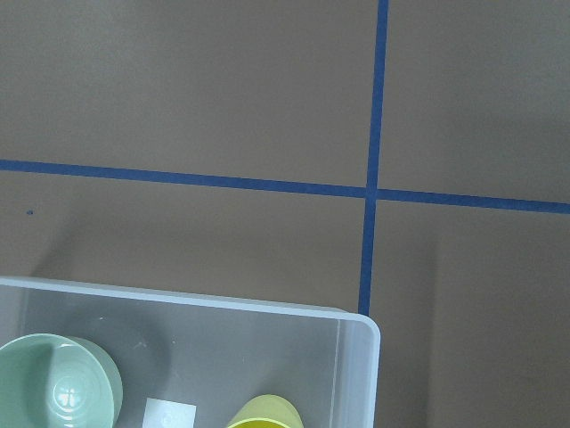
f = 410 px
The distance between the camera and pixel [141, 321] comes out to 0.38 m.
The z-distance from the camera to pixel [539, 252] is 0.37 m.
The camera sees pixel [234, 117] at a depth of 0.39 m.
From the look of it, pixel [73, 127] is 0.40 m from the camera.
Seen from the camera, pixel [99, 283] lies at a depth of 0.38 m.
From where the picture was taken, pixel [267, 172] is about 0.39 m away.
